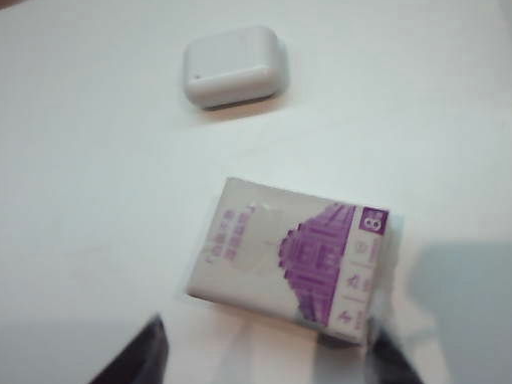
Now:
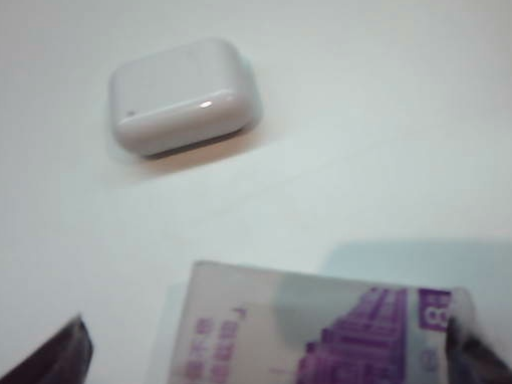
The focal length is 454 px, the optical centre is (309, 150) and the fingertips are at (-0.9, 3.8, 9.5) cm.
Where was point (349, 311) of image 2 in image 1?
[318, 214]
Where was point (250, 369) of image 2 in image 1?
[253, 241]
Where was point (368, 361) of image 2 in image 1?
[323, 243]
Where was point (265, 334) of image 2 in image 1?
[264, 222]
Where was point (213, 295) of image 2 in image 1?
[236, 197]
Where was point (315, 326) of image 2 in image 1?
[295, 221]
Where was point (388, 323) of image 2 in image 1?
[340, 224]
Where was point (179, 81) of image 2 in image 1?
[231, 56]
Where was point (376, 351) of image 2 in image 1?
[329, 238]
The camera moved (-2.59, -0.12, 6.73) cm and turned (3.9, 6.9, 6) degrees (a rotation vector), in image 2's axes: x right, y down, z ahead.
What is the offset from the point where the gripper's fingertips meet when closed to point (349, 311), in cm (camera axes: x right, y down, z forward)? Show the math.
Same point in image 1: (318, 214)
Lens distortion: small
Corrected for the turn = (318, 214) rotated by (-3.9, -6.9, -6) degrees = (271, 248)
Disparity in x = 271 - 349 = -78 px
Pixels from centre = 271 - 309 = -38 px
Depth = (focal length * move right - pixels from centre * move ahead) / disparity = (454 * (-2.59) - (-38) * 6.73) / (-78) = (-1175.86 - (-255.74)) / (-78) = -920.12 / (-78) = 11.8 cm
Right of the camera = (x - centre x) * depth / focal length = (349 - 309) * 11.8 / 454 = 1.0 cm
Down from the camera = (y - centre y) * depth / focal length = (311 - 150) * 11.8 / 454 = 4.2 cm
From the fingertips = (right, down, depth) - fingertips = (1.0, 4.2, 11.8) - (-0.9, 3.8, 9.5) = (1.9, 0.4, 2.3) cm
If I closed now, would that point be between the fingertips? no
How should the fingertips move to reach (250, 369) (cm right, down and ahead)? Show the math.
Same point in image 1: (253, 241)
Lens distortion: small
Corrected for the turn = (253, 241) rotated by (-3.9, -6.9, -6) degrees = (207, 284)
Disparity in y = 284 - 369 = -85 px
Pixels from centre = 284 - 150 = 134 px
Depth = (focal length * move down - pixels from centre * move ahead) / disparity = (454 * (-0.12) - 134 * 6.73) / (-85) = (-54.48 - 901.82) / (-85) = -956.3 / (-85) = 11.3 cm
Right of the camera = (x - centre x) * depth / focal length = (250 - 309) * 11.3 / 454 = -1.5 cm
Down from the camera = (y - centre y) * depth / focal length = (369 - 150) * 11.3 / 454 = 5.5 cm
From the fingertips = (right, down, depth) - fingertips = (-1.5, 5.5, 11.3) - (-0.9, 3.8, 9.5) = (-0.6, 1.7, 1.8) cm
If I closed now, would that point be between the fingertips? no
